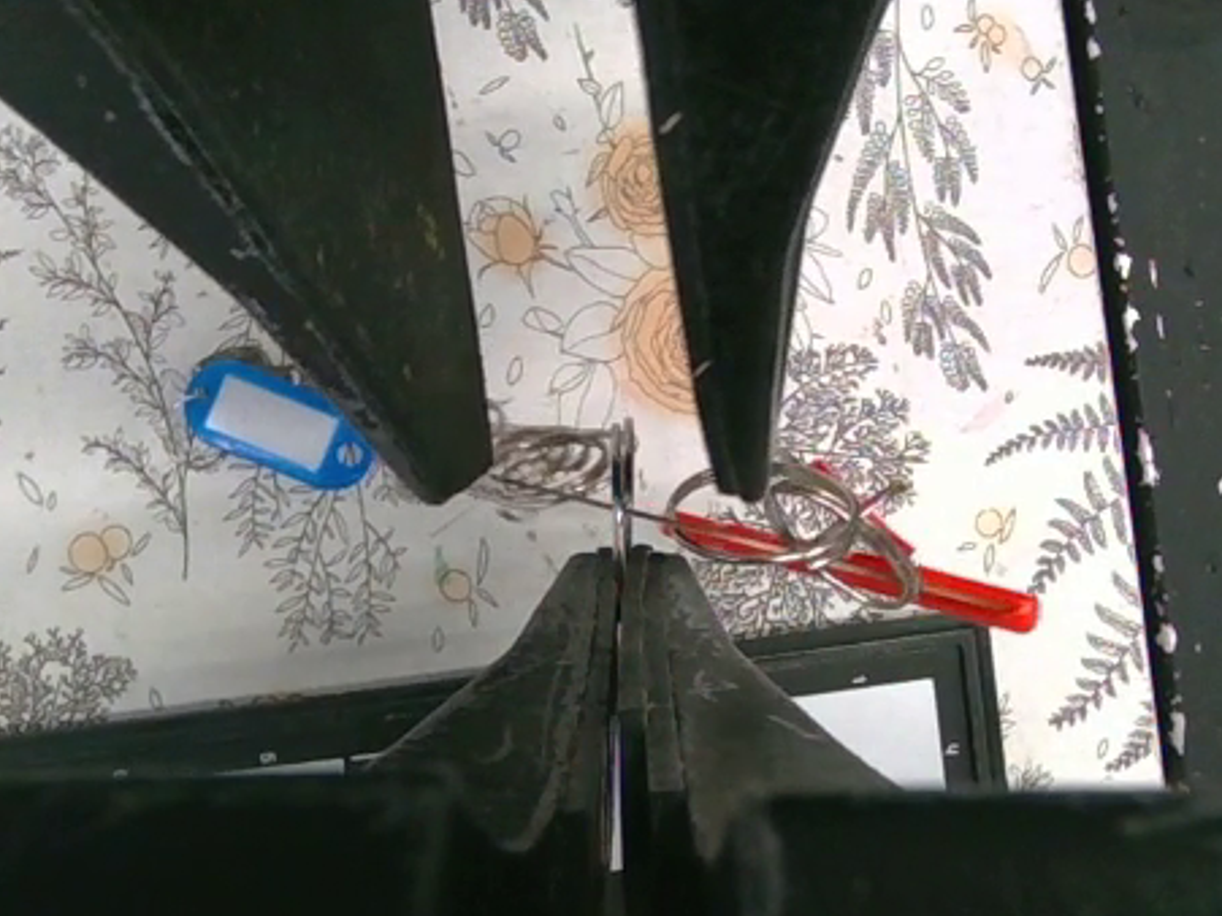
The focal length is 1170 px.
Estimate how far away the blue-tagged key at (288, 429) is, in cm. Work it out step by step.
Physical size ~ 4.9 cm
Edges: (189, 385), (370, 466)
Apparent size = sqrt((370 - 189)**2 + (466 - 385)**2) = 198 px
Distance = focal length * physical size / apparent size = 1170 * 4.9 / 198 = 29.0 cm
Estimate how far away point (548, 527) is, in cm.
30.1
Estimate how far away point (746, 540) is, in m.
0.300
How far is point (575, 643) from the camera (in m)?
0.106
